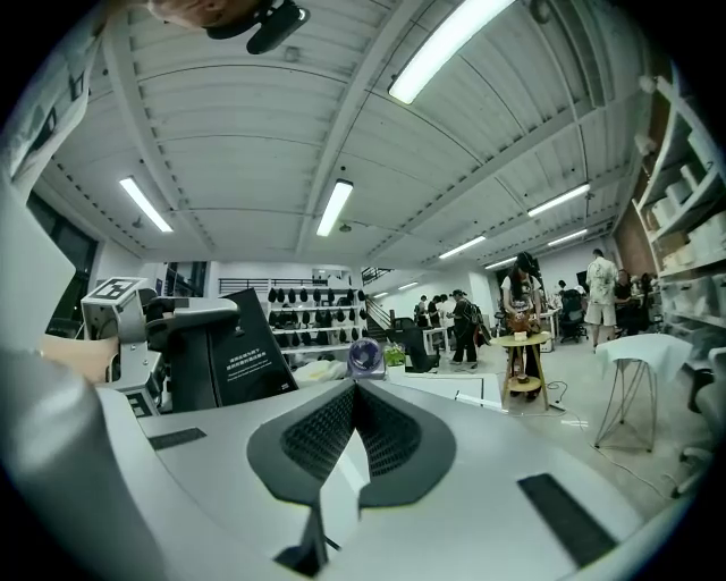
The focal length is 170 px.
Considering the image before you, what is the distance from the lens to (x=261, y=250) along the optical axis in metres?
3.774

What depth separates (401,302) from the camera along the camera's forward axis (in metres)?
5.961

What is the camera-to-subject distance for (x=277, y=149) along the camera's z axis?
1.505m

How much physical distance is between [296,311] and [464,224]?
163.10 inches

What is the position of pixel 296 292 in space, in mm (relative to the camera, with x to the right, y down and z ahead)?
(-1268, -64, 3398)

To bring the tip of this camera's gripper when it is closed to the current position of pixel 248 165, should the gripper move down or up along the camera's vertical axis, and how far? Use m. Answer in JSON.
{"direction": "up", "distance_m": 1.675}

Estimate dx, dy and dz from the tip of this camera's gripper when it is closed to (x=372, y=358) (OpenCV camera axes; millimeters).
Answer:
(69, 224, 626)

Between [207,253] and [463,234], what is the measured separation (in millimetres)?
6214

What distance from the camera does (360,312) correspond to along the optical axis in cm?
388.5

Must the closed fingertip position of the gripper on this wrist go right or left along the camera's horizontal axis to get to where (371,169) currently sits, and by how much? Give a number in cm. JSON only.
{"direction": "right", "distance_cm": 17.9}

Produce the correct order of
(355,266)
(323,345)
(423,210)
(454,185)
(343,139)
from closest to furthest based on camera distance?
(343,139) → (454,185) → (423,210) → (323,345) → (355,266)

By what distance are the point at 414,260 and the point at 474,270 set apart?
1983 millimetres

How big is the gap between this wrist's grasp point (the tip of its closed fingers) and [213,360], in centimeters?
16.4

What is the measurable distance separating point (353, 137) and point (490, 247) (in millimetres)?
5069

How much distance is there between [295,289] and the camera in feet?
11.039

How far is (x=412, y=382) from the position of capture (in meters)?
0.620

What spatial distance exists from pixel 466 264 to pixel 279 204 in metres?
5.164

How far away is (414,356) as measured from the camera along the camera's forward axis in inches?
77.29

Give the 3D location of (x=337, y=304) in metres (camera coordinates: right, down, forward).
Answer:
(-0.487, 0.216, 3.915)

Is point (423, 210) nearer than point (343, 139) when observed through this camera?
No

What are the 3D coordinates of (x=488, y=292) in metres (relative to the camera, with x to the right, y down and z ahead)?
(4.313, -0.105, 4.925)

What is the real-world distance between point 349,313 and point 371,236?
1.839 meters

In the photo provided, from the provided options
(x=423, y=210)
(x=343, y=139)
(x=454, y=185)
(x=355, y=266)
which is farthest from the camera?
(x=355, y=266)

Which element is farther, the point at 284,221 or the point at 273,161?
the point at 284,221

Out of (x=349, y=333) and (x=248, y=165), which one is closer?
(x=248, y=165)

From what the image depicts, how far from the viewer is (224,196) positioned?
6.566ft

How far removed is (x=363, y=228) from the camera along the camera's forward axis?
3494mm
